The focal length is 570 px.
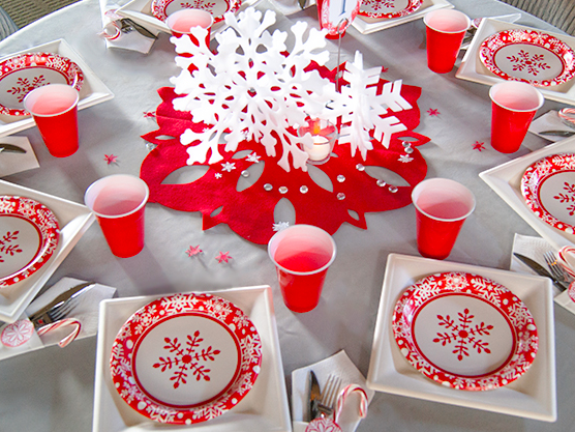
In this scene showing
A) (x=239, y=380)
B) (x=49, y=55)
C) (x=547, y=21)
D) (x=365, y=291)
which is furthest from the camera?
(x=547, y=21)

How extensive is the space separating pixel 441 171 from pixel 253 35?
47cm

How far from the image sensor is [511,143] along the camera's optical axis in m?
1.18

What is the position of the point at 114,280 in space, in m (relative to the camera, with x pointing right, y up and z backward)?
(-0.30, -0.11, -0.98)

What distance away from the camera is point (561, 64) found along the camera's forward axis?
1365mm

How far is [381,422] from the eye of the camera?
0.81 m

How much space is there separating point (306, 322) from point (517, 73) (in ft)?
2.76

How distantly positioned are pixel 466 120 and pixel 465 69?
6.5 inches

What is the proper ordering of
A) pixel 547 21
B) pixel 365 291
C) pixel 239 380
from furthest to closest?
pixel 547 21 → pixel 365 291 → pixel 239 380

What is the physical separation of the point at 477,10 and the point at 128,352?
1.30 meters

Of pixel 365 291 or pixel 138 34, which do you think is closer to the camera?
pixel 365 291

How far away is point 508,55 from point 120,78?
0.95 meters

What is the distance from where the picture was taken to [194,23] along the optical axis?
139cm

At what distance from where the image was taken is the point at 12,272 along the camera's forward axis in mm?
961

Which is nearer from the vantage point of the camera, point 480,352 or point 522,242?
point 480,352

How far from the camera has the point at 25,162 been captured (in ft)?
3.83

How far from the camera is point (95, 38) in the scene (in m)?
1.49

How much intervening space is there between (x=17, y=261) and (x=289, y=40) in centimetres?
87

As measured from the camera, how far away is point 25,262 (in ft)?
3.21

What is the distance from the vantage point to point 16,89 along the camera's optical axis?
1304 mm

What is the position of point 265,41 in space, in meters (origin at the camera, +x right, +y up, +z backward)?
(-0.04, 0.35, -1.16)

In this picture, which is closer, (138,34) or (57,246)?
(57,246)

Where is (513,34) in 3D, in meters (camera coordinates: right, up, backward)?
(0.57, 0.45, -1.43)
